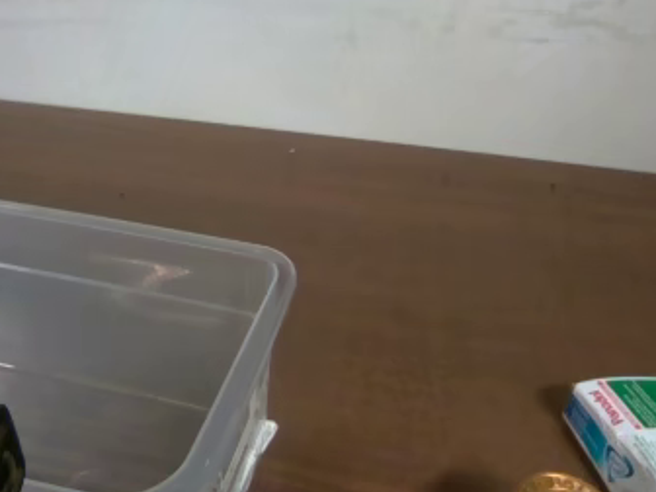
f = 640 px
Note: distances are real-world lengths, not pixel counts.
**Tell me how far it is between the spot at (469,276) and the spot at (649,168).**
Around 0.289 m.

**I'd like the distance from the camera to the spot at (457,289).**
The spot at (457,289) sits about 0.430 m away.

**Report the point-to-point distance between the spot at (436,174) and the spot at (457,289).**
Approximately 0.175 m.

**What distance separates the spot at (182,16) from the spot at (338,112)?**
0.176 m

